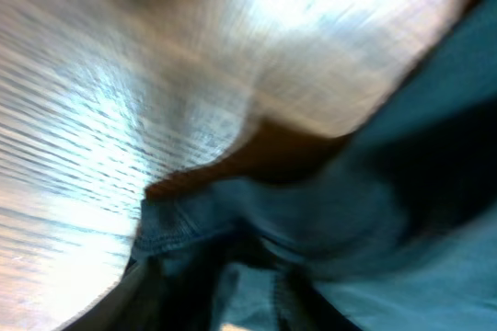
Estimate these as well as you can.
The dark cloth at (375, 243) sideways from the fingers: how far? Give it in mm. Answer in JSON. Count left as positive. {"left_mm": -55}
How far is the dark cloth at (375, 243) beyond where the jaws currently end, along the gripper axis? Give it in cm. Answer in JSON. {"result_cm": 1.0}
